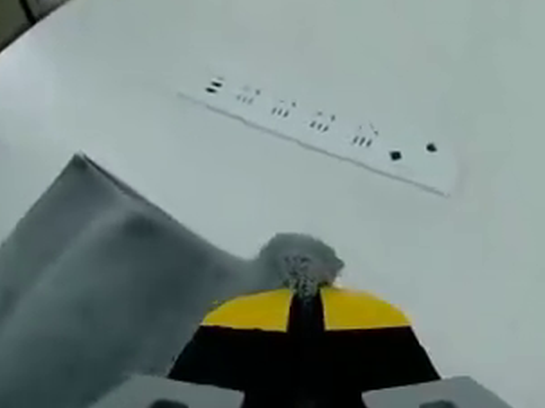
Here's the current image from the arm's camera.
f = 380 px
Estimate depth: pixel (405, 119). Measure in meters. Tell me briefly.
In camera coordinates, pixel (405, 119) has a depth of 0.326 m.
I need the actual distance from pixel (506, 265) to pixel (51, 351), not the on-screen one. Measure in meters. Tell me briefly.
Measured point to point, pixel (506, 265) and pixel (51, 351) are 0.349 m apart.
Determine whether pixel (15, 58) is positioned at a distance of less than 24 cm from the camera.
No.
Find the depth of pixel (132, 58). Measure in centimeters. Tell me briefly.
The camera is separated from pixel (132, 58) by 44.5 cm.
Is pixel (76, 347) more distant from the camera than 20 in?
No.
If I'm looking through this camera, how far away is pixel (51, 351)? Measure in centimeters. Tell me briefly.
Pixel (51, 351) lies at roughly 25.0 cm from the camera.
